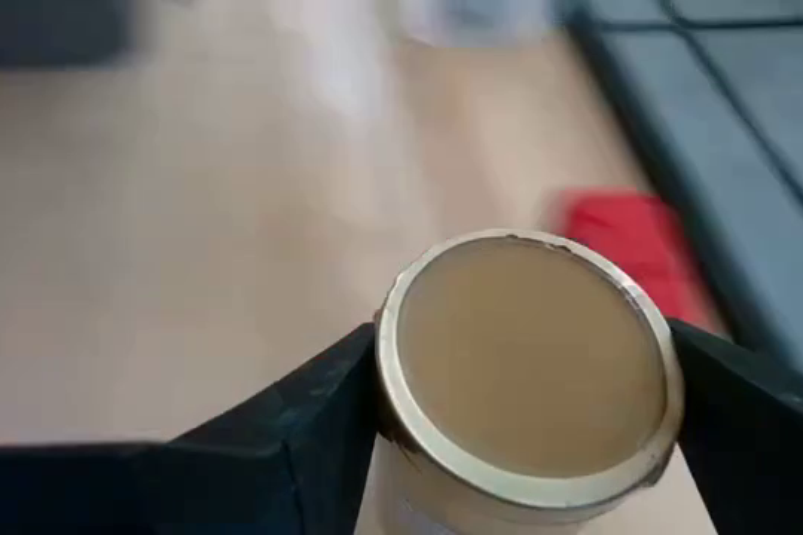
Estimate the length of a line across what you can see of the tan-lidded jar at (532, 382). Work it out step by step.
True size ≈ 5.4 cm
Edge pixels: (382, 382), (681, 382)
Size in pixels = 681 − 382 = 299 px
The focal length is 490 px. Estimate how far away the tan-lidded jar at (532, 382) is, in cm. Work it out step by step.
Depth = focal length × true size / size in pixels = 490 × 5.4 / 299 = 8.8 cm
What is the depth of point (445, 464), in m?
0.072
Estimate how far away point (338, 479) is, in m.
0.077
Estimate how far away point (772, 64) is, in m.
1.892
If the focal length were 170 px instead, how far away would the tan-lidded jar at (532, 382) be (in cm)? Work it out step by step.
Depth = focal length × true size / size in pixels = 170 × 5.4 / 299 = 3.1 cm
